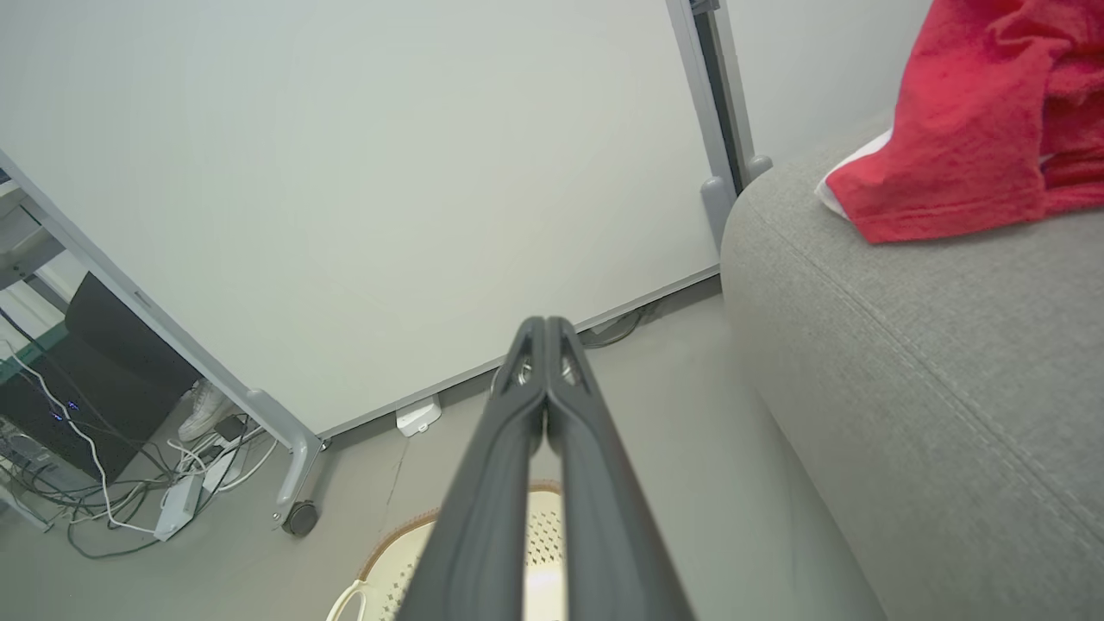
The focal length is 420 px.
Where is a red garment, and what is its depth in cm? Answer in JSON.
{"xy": [1002, 87], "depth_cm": 18.6}
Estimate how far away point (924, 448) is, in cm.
19.9
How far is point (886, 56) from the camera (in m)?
0.598
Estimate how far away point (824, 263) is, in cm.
29.0
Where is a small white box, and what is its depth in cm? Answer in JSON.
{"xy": [419, 412], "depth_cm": 89.4}
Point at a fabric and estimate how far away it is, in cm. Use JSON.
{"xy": [921, 352], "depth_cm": 21.0}
